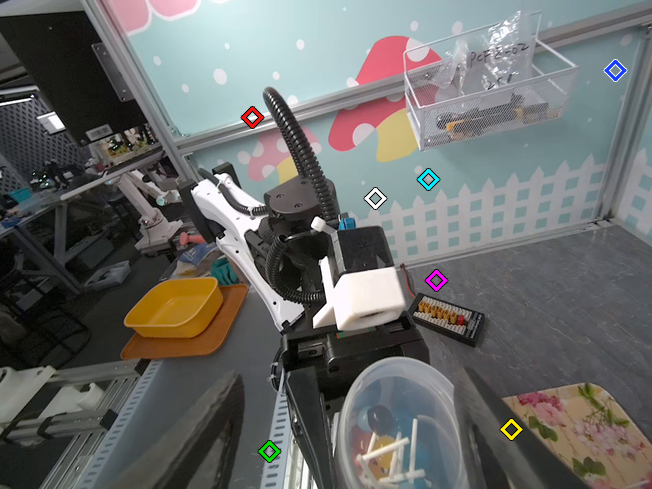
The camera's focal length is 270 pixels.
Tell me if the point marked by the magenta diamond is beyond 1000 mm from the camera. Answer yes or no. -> no
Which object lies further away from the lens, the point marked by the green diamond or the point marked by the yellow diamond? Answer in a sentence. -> Between the point marked by the green diamond and the point marked by the yellow diamond, the one lying at greater depth is the point marked by the green diamond.
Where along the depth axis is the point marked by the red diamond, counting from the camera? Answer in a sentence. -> The distance from the camera to the point marked by the red diamond is 609 mm.
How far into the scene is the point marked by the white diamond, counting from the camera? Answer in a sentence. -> From where the picture was taken, the point marked by the white diamond is about 713 mm away.
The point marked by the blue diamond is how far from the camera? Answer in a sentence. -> As far as I can tell, the point marked by the blue diamond is 524 mm from the camera.
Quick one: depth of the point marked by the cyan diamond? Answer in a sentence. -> As far as I can tell, the point marked by the cyan diamond is 677 mm from the camera.
